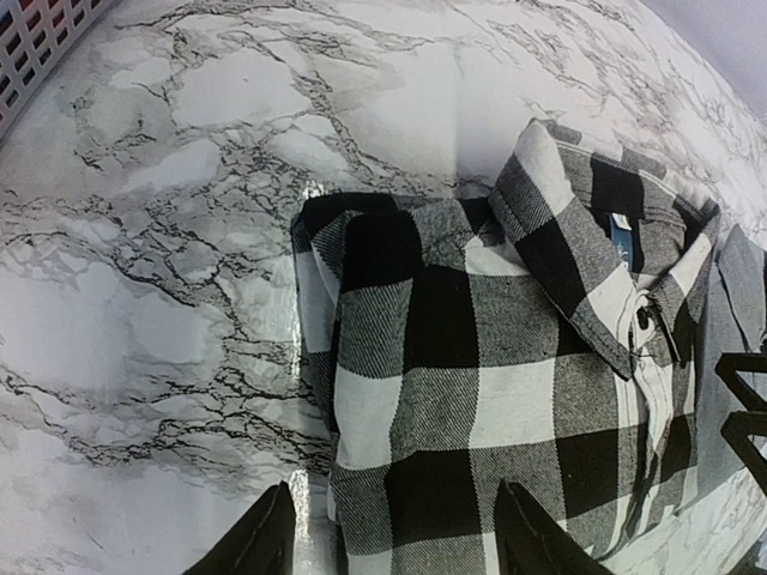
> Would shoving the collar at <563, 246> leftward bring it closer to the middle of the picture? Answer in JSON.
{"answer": "yes"}
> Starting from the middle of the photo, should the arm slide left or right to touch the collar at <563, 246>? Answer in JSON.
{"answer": "right"}
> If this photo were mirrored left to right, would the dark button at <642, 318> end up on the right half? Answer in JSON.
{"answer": "no"}
